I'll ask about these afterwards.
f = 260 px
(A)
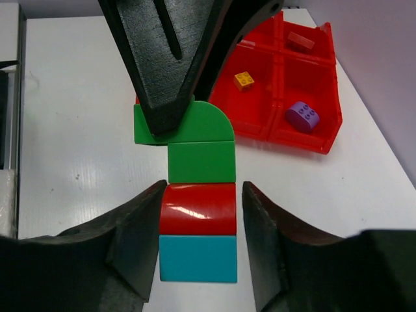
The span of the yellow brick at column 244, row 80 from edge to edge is 35 mm.
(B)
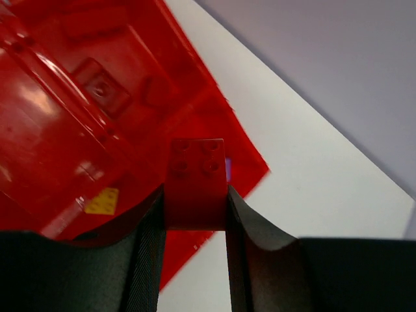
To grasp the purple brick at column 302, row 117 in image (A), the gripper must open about 61 mm.
